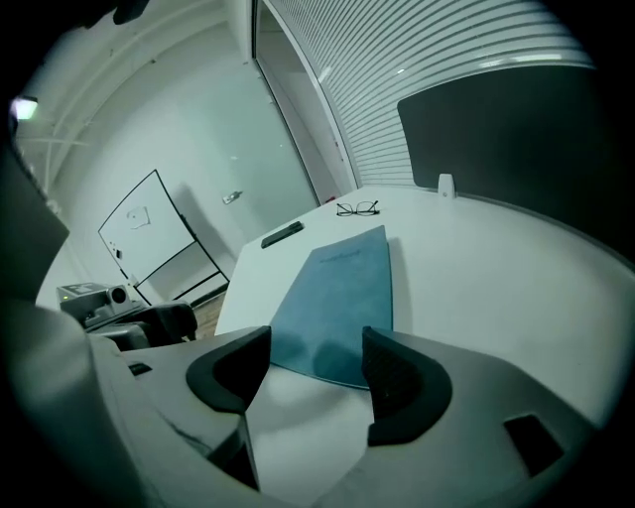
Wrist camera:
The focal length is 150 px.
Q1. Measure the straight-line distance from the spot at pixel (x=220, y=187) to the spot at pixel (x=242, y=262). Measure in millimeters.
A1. 1309 mm

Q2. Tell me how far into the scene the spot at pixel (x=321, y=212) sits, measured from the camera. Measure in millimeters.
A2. 525 mm

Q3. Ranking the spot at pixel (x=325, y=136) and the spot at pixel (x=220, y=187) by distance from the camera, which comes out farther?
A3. The spot at pixel (x=325, y=136)

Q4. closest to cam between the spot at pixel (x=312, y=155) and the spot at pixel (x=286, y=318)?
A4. The spot at pixel (x=286, y=318)

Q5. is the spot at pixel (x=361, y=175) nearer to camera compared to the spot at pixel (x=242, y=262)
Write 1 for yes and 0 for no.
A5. 0

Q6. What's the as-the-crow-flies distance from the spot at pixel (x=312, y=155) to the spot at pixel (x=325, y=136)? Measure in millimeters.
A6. 303 mm

